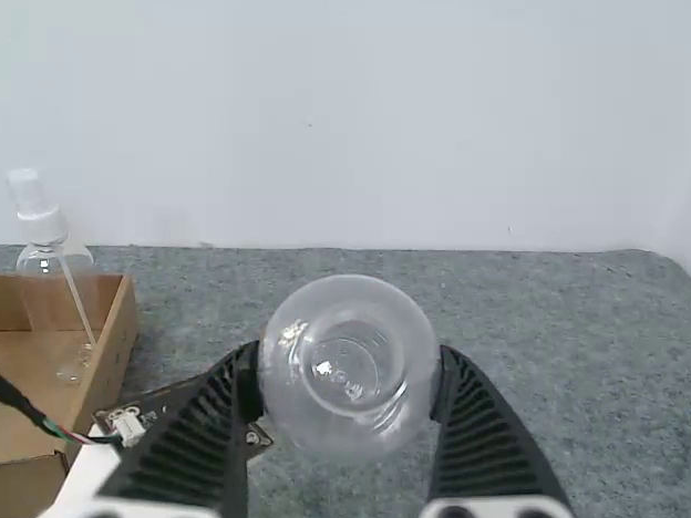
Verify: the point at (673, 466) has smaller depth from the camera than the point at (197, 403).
No.
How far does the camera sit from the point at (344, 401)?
11.1 cm.
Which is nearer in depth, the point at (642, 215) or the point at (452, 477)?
The point at (452, 477).
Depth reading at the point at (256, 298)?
47.0 cm.
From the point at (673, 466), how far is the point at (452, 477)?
37.1 cm.
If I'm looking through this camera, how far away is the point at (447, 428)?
9.6 cm.
